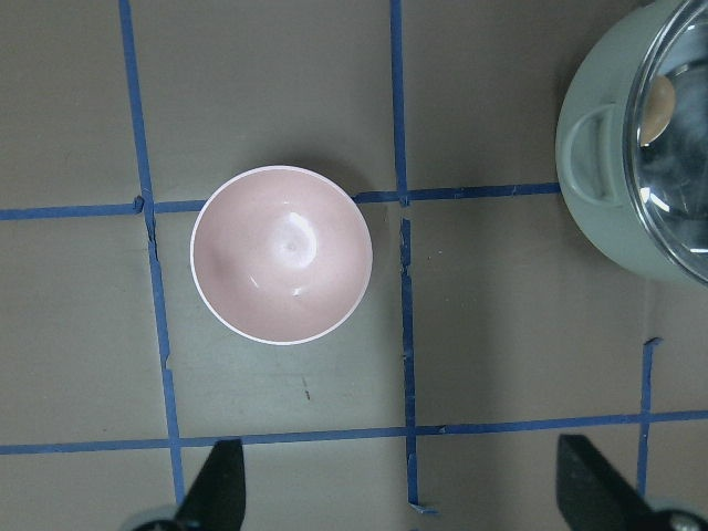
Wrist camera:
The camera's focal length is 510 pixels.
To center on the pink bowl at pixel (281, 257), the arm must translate left.
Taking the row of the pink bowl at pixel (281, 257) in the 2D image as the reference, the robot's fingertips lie below it.
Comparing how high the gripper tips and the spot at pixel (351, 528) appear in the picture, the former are higher.
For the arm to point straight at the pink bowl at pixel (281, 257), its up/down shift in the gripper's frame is 3 cm up.
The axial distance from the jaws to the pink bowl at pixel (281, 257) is 33 cm.
